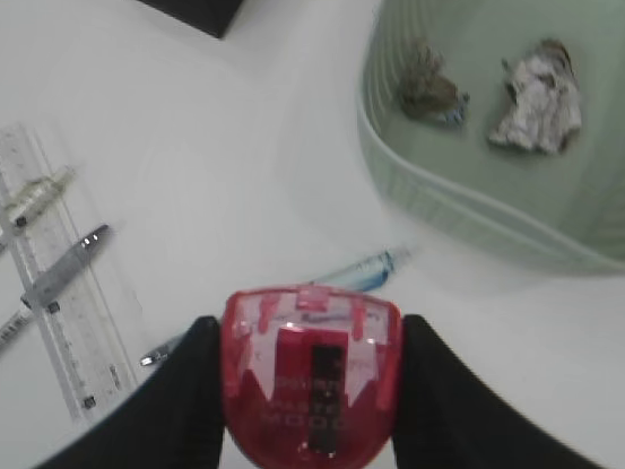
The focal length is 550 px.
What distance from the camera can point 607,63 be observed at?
1.062ft

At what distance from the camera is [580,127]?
0.313 meters

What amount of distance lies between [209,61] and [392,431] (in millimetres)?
273

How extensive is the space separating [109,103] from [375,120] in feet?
0.524

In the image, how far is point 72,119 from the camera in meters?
0.322

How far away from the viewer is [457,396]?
3.35 inches

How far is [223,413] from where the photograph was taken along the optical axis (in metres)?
0.107

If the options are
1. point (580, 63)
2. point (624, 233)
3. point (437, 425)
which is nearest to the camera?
point (437, 425)

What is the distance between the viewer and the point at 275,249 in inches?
11.94

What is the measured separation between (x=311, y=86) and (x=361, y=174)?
0.062 meters

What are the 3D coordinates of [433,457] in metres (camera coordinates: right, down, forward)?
(0.018, 0.034, 0.086)

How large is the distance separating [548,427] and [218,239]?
0.639 feet

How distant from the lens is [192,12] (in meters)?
0.319

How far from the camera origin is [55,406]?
0.286m

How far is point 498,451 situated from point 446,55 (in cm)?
29.3

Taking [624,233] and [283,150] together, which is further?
[283,150]

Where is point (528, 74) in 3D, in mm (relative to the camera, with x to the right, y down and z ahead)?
(118, -88, 303)

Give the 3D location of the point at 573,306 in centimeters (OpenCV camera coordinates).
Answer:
(13.7, 3.8, 29.6)

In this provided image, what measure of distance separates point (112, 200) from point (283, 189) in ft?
0.314

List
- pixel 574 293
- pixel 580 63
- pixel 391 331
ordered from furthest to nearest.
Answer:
1. pixel 580 63
2. pixel 574 293
3. pixel 391 331

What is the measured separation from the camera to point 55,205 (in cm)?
30.9

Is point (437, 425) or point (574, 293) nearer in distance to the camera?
point (437, 425)
